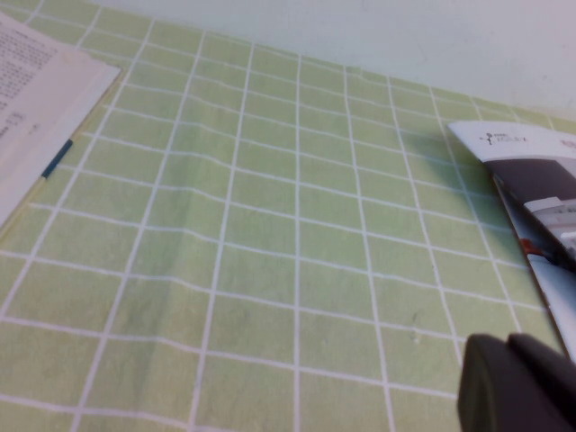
Prompt: Okay, the point at (310, 208) versus the point at (495, 52): which one's closer to the camera?
Response: the point at (310, 208)

Prompt: depth check: the glossy brochure near (532, 194) vs the point at (507, 24), which is farther
Response: the point at (507, 24)

Prompt: Find the depth of the point at (556, 270).
Response: 16.3 inches

Prompt: Next: the point at (237, 49) or the point at (83, 121), which is closer to the camera?
Response: the point at (83, 121)

